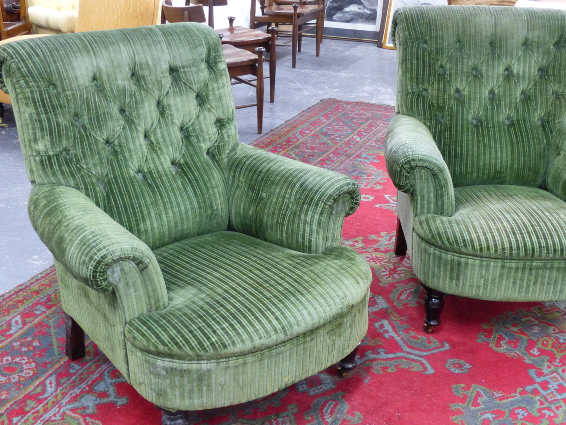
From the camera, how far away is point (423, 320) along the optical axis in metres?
2.37

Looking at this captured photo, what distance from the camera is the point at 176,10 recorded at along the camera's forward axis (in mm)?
3900

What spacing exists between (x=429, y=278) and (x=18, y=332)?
1458mm

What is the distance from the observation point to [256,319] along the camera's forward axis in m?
1.62

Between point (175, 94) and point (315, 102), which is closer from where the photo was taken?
point (175, 94)

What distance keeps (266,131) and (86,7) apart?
138 cm

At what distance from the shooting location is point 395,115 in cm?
263

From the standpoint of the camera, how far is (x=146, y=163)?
2043mm

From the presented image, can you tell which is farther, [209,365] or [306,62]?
[306,62]

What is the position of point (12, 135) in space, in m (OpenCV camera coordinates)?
(-1.80, -0.51, 4.27)

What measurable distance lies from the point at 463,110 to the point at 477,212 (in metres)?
0.55

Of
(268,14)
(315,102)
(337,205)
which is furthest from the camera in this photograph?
(268,14)

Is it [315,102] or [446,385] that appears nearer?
[446,385]

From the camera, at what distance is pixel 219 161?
2.18 meters

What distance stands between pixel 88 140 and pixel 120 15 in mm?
2001

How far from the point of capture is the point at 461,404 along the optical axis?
1.93 m

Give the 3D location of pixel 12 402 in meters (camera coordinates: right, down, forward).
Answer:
(-0.81, 0.57, 1.92)

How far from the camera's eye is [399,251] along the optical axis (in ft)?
9.27

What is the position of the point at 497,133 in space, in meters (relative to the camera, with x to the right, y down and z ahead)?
(0.88, -0.33, 2.57)

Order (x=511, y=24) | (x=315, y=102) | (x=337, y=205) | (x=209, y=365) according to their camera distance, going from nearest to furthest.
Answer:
(x=209, y=365) < (x=337, y=205) < (x=511, y=24) < (x=315, y=102)

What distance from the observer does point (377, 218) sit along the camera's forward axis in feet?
10.5

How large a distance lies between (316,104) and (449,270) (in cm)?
304

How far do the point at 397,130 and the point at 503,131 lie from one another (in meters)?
0.52
